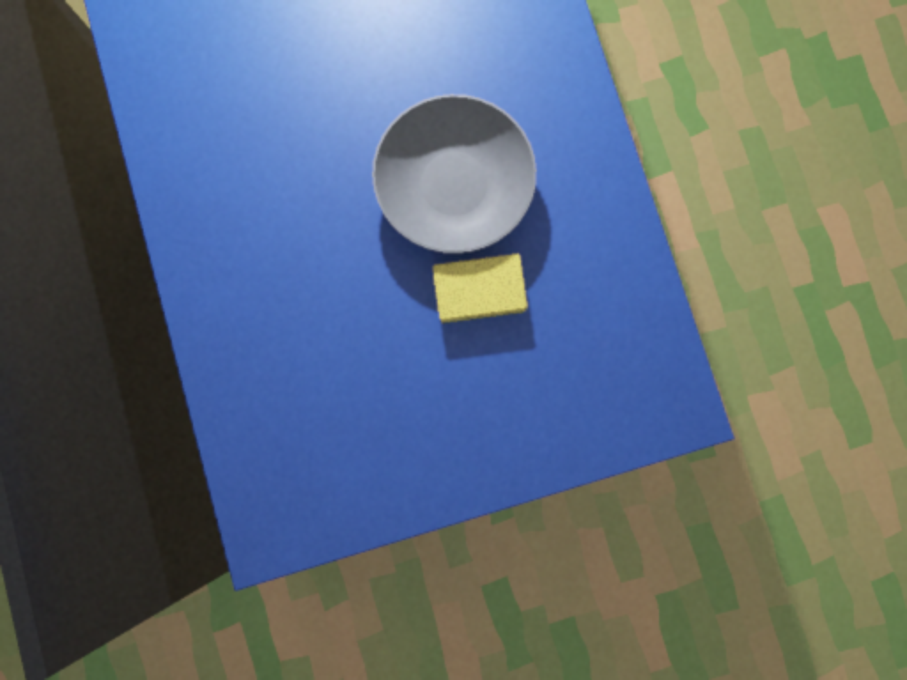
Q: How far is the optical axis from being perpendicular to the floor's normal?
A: 83 degrees
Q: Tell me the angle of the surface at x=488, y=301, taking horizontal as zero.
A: 0 degrees
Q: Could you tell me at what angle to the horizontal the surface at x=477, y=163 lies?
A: 2 degrees
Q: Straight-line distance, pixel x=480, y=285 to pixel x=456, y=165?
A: 16 cm
